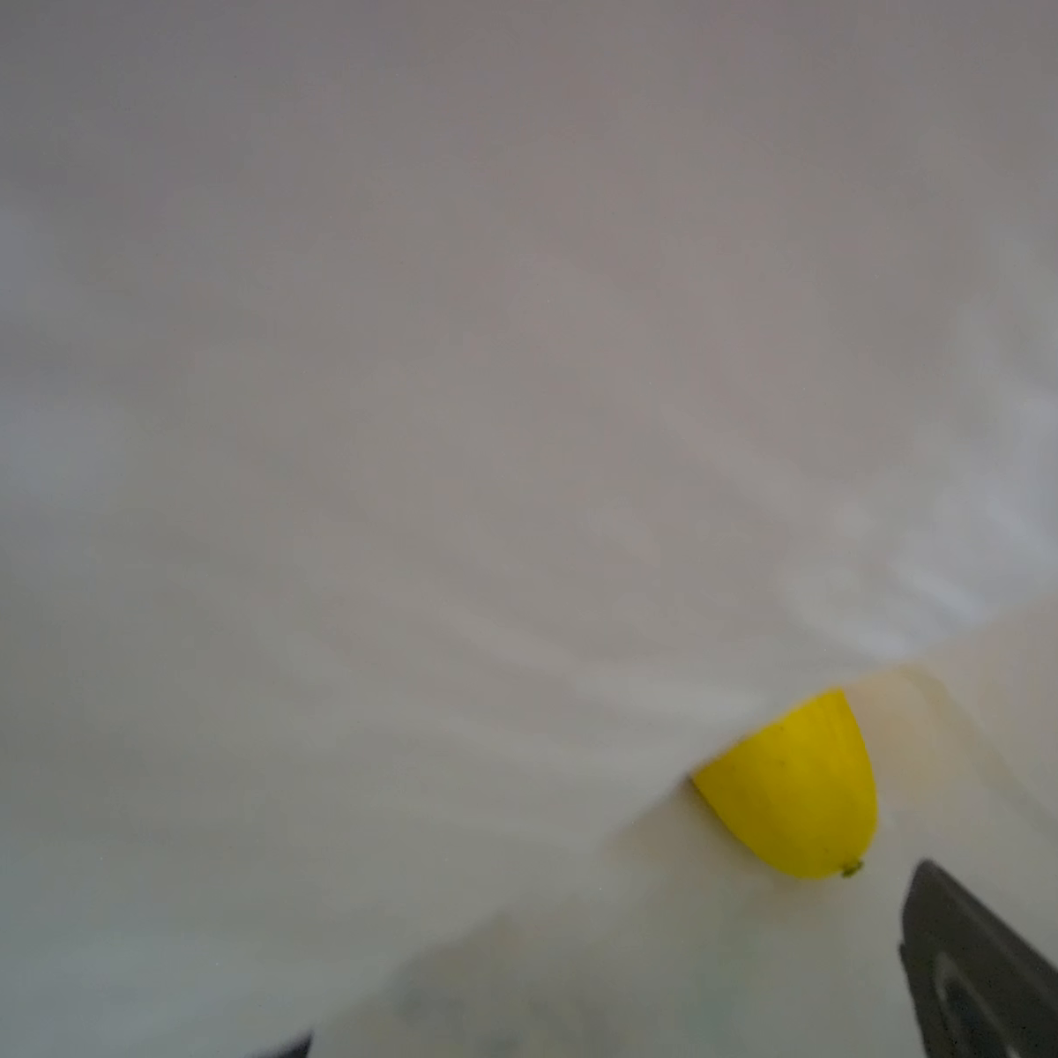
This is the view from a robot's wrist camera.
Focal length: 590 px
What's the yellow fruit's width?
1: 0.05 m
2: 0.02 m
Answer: 1
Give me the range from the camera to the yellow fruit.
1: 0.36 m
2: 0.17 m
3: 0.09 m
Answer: 2
